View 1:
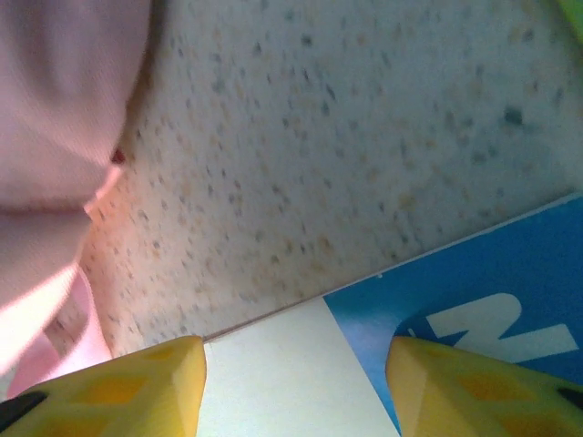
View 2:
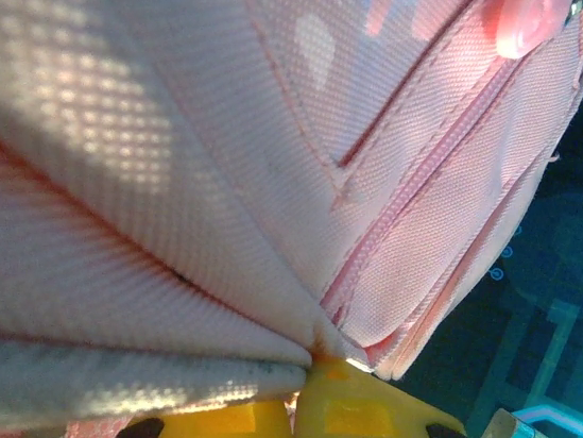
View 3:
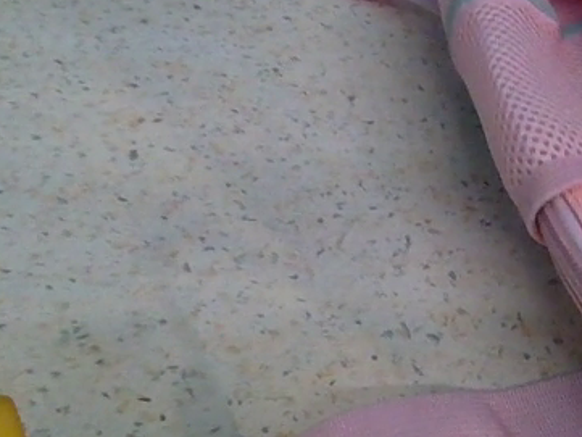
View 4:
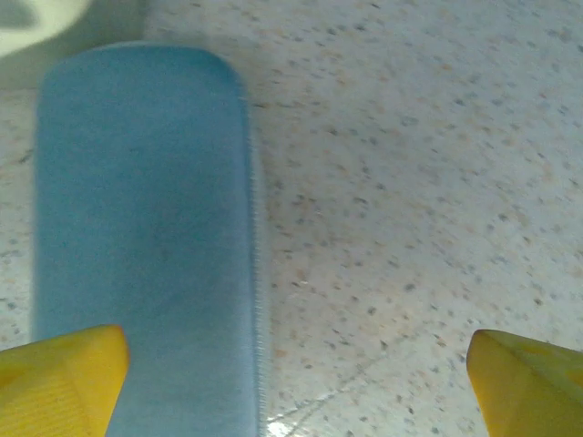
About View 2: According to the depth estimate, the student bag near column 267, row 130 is 7 cm from the camera.
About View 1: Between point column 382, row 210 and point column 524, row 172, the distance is 3 cm.
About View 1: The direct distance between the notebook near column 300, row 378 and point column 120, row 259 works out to 8 cm.
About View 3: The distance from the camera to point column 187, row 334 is 19 cm.
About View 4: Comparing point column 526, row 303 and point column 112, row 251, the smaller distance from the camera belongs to point column 112, row 251.
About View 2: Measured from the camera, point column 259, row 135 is 7 cm away.
